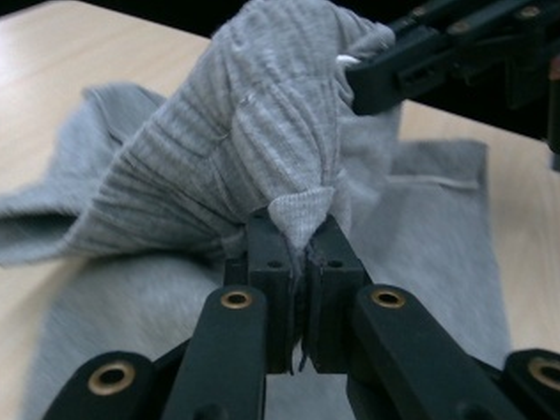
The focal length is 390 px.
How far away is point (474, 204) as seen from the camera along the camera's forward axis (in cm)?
25.6

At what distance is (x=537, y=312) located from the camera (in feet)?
0.693

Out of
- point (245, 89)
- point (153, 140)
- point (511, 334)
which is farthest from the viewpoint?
point (511, 334)

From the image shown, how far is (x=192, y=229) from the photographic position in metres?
0.167

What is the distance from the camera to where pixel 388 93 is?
0.538 ft

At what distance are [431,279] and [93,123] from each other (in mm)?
209

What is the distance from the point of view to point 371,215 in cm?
24.1

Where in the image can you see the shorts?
(236,158)

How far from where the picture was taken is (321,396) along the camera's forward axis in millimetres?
169

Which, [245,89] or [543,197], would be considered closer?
[245,89]

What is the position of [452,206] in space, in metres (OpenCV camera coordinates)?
(0.110, -0.002, 0.253)

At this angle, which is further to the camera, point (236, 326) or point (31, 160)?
point (31, 160)

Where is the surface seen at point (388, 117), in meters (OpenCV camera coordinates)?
(0.048, -0.041, 0.173)

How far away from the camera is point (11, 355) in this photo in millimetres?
167

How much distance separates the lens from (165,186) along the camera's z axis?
5.62 inches

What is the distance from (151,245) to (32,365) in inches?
2.88

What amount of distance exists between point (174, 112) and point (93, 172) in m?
0.097

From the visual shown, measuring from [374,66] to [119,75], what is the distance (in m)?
0.272
